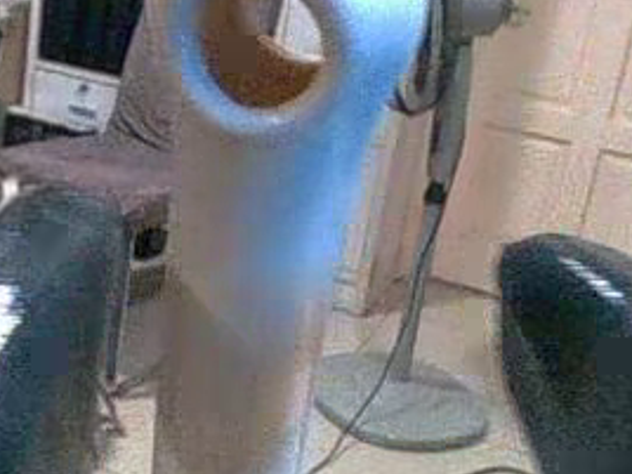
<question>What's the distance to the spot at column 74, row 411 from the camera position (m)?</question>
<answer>Roughly 0.076 meters.</answer>
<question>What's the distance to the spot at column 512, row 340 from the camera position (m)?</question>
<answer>Roughly 0.104 meters.</answer>
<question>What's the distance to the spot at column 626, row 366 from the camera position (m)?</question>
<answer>Roughly 0.080 meters.</answer>
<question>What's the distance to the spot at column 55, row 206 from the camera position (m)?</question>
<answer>Roughly 0.085 meters.</answer>
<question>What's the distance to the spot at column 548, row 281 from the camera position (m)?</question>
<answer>Roughly 0.094 meters.</answer>
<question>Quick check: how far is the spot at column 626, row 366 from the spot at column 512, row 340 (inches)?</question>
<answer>Around 0.9 inches.</answer>
